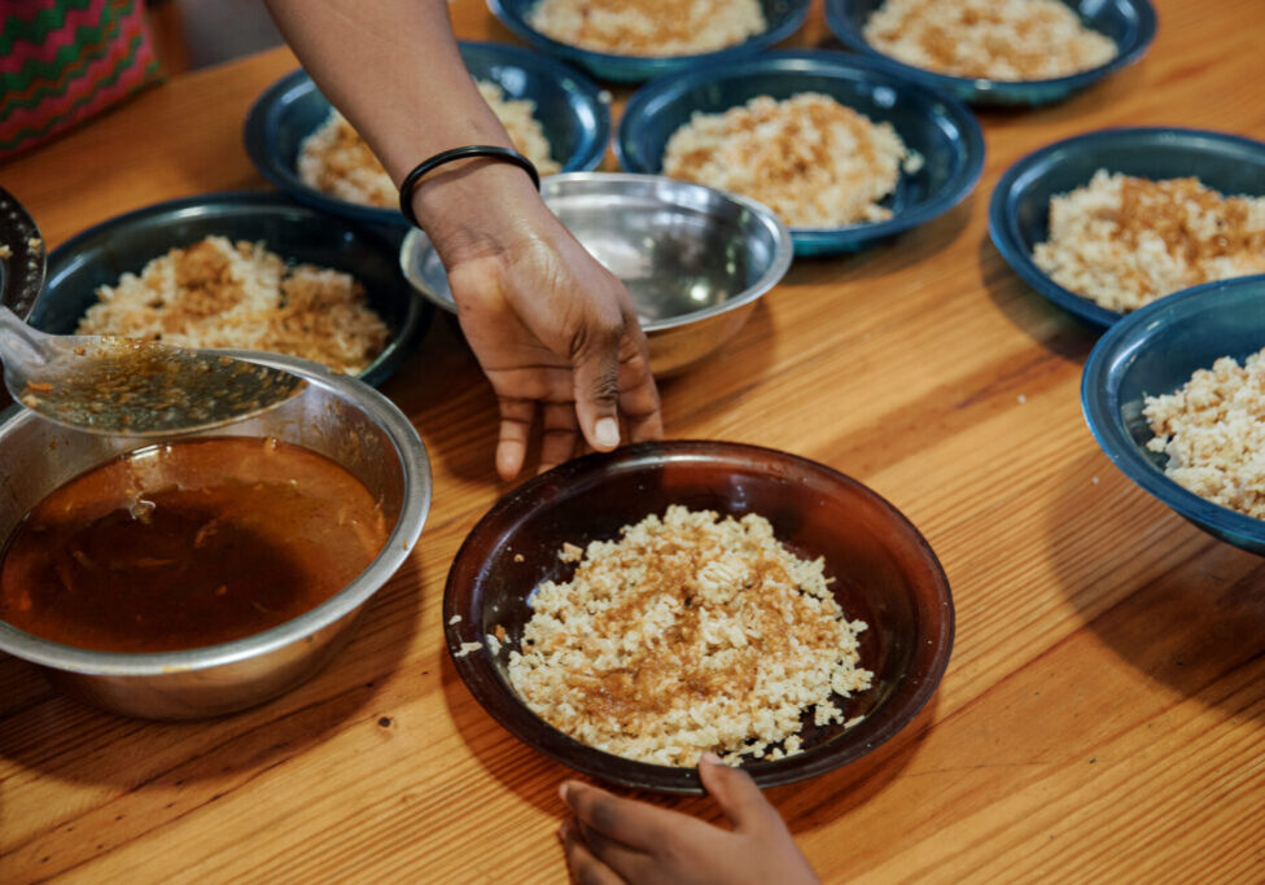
camera to the bangle at (451, 157) distance pls
Measure in cm.
=> 82.0 cm.
How much distance separates the camera from the stainless steel bowl at (656, 254)? Measure in cm.
=> 95.1 cm.
the brown ceramic bowl at (735, 489) or the blue enamel dish at (233, 223) nearer to camera
=> The brown ceramic bowl.
What's the z-distance of the plate of rice at (696, 616) from the camera? Measure in cm.
=> 74.2 cm.
The spot at (180, 403) — depth? Measure in cm.
=> 75.2 cm.
Given 100 cm, is the spot at (640, 489) nearer the camera than that? (Y/N)
=> Y.
Can you tell how much farther the camera is from the spot at (388, 285) than from the spot at (284, 539)? Measure in cm.
=> 17.8 cm.
